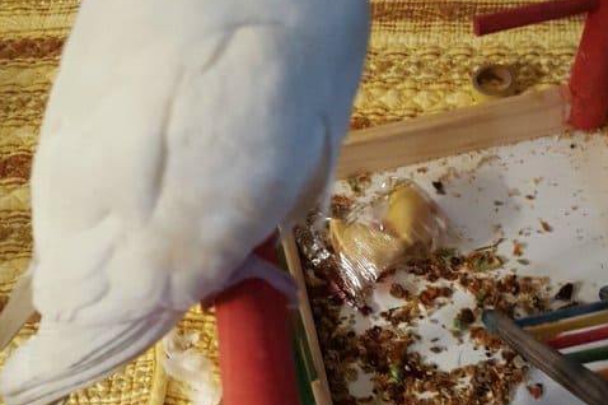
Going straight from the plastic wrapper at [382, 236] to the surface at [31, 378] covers 0.21 metres.
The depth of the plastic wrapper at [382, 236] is 0.47 metres.
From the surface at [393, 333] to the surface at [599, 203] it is 0.12 metres.
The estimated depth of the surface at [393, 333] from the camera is 0.46 metres.
